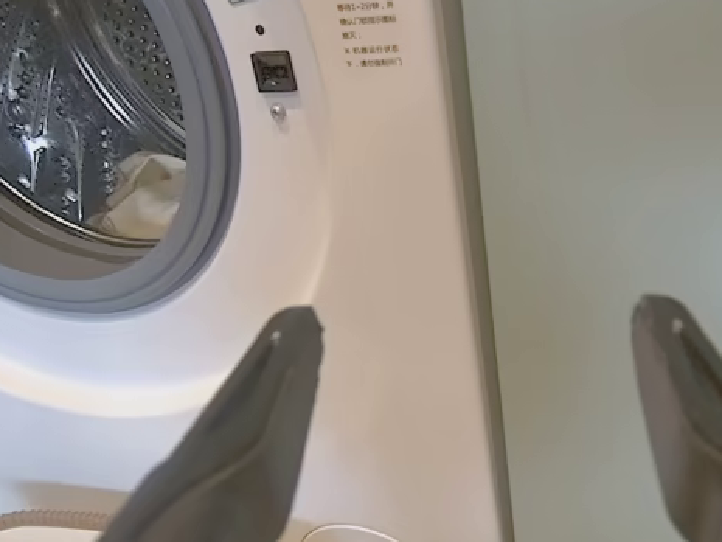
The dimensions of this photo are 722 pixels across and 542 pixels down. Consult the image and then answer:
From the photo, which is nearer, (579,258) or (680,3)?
(680,3)

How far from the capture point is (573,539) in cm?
50.3

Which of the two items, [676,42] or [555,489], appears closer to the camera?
[676,42]

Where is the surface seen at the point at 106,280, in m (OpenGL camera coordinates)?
(-0.171, -0.006, -0.552)

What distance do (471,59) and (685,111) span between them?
0.10 m

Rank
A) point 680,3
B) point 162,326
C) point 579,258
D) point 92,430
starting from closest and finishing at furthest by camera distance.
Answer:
point 680,3 < point 579,258 < point 162,326 < point 92,430

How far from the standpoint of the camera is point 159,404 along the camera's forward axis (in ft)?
1.91

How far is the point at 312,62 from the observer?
0.40m

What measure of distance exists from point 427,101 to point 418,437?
23.3 cm

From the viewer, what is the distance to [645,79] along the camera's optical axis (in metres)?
0.32

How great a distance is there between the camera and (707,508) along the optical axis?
7.9 cm

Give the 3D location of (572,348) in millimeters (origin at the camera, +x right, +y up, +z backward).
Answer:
(120, -45, -419)

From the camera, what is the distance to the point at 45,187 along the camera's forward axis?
66.4 cm

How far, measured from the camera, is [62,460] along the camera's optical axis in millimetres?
660

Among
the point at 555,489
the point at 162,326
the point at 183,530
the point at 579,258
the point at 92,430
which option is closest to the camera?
the point at 183,530

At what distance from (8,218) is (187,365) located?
19.5 centimetres

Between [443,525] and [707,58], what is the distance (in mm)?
370

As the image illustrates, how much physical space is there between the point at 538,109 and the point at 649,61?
57mm

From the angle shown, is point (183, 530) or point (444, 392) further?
point (444, 392)

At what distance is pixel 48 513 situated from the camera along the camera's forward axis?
638 mm

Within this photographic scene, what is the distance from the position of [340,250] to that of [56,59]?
31.5 cm

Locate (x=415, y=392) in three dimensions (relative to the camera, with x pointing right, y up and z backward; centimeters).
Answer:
(3.5, -7.7, -47.9)

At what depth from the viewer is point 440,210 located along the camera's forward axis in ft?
1.31
